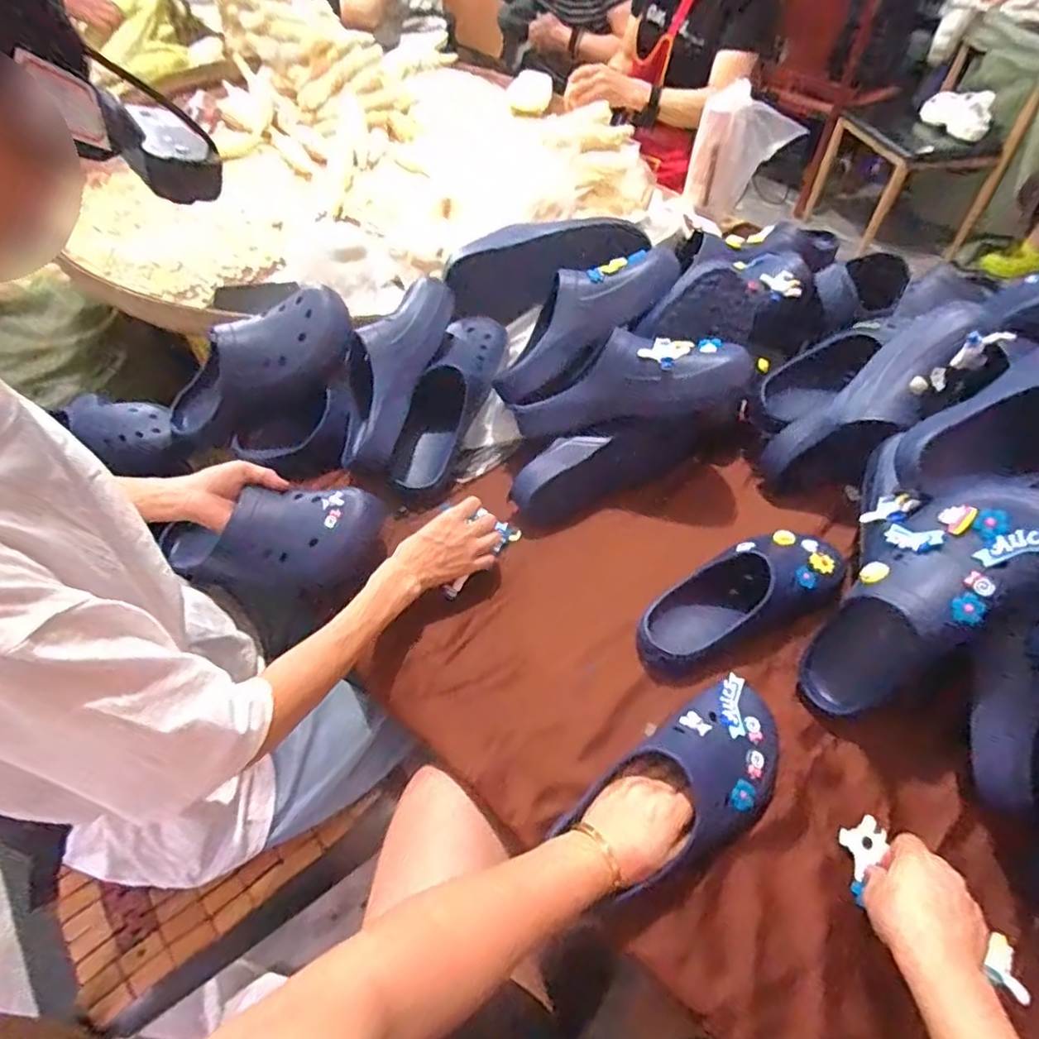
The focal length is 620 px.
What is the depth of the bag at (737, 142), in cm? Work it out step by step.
Opposite edges: (771, 106), (684, 200)
True span: about 24.6 cm
Span in the image = sqrt((771 - 684)^2 + (200 - 106)^2) = 128 px
Distance = focal length * true span / span in the image = 620 * 24.6 / 128 = 119.2 cm
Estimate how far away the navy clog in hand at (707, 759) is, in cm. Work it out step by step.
Opposite edges: (550, 838), (743, 678)
True span: about 22.9 cm
Span in the image = sqrt((743 - 550)^2 + (838 - 678)^2) = 251 px
Distance = focal length * true span / span in the image = 620 * 22.9 / 251 = 56.6 cm
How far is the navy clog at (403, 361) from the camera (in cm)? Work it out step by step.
Opposite edges: (428, 276), (344, 467)
True span: about 26.8 cm
Span in the image = sqrt((428 - 344)^2 + (467 - 276)^2) = 209 px
Distance = focal length * true span / span in the image = 620 * 26.8 / 209 = 79.5 cm
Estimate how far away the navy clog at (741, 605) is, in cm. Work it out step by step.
Opposite edges: (637, 653), (835, 549)
True span: about 25.2 cm
Span in the image = sqrt((835 - 637)^2 + (653 - 549)^2) = 224 px
Distance = focal length * true span / span in the image = 620 * 25.2 / 224 = 69.8 cm
